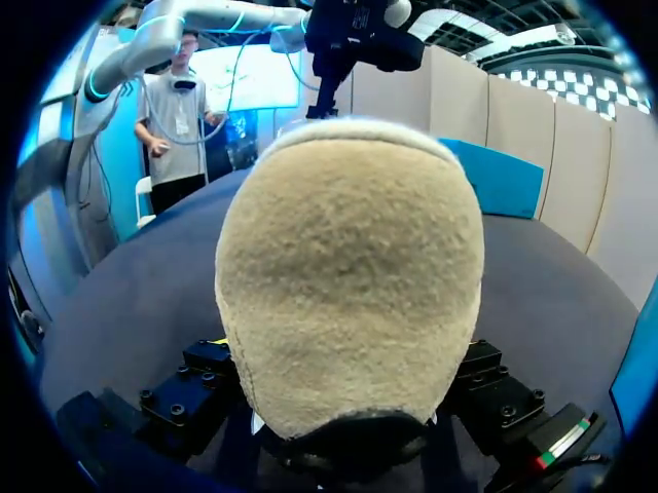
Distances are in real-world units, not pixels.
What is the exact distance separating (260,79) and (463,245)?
203.5cm

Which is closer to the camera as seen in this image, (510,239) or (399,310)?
(399,310)

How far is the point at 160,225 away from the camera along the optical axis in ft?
1.02

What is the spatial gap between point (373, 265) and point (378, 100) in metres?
1.95

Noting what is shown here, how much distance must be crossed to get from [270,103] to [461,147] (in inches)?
70.39

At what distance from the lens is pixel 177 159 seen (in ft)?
2.58

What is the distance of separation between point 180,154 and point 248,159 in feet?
4.06

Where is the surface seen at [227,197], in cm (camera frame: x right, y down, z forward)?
(-27.0, -12.9, 44.4)

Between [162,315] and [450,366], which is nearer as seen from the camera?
[450,366]

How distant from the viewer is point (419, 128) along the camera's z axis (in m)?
1.52

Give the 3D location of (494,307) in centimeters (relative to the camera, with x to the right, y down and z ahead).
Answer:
(13.6, 5.0, 15.7)

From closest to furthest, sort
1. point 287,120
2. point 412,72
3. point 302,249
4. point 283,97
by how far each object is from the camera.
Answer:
1. point 302,249
2. point 412,72
3. point 283,97
4. point 287,120

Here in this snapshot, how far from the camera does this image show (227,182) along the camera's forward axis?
60.9 centimetres

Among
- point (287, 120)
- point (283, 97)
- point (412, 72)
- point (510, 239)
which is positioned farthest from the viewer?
point (287, 120)

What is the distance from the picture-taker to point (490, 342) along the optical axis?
0.411ft

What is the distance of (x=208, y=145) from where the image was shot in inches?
62.35

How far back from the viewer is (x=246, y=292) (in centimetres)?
5.2

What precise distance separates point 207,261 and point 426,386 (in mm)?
244

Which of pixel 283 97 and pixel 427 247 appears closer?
pixel 427 247

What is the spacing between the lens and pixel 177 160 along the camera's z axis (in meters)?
0.79

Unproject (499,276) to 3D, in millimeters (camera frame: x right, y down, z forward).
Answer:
(175, 27, 197)

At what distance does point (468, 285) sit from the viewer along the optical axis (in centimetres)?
5.3

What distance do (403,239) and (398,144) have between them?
2.4cm
